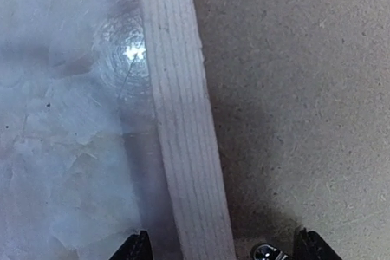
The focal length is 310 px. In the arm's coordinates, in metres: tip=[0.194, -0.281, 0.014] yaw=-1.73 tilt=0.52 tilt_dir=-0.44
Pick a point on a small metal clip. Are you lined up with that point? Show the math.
Small metal clip: pixel (269, 256)
Where the gripper would land: (223, 248)
Offset right in the picture: about 0.016 m
Offset up in the picture: about -0.006 m
Picture right, in the arm's axes = (cos(yaw), sin(yaw)) = (cos(-1.73), sin(-1.73)) = (-0.159, -0.987)
Picture up, in the arm's axes = (-sin(yaw), cos(yaw)) = (0.987, -0.159)
Move = offset right * picture right + offset up * picture up = 0.016 * (-0.159, -0.987) + (-0.006) * (0.987, -0.159) = (-0.008, -0.015) m
New position = tip + move = (0.194, -0.281) + (-0.008, -0.015) = (0.186, -0.296) m
Length of the move = sqrt((-0.008)^2 + (-0.015)^2) = 0.017 m
Lined up (within 0.02 m)? 0.017 < 0.02, so yes
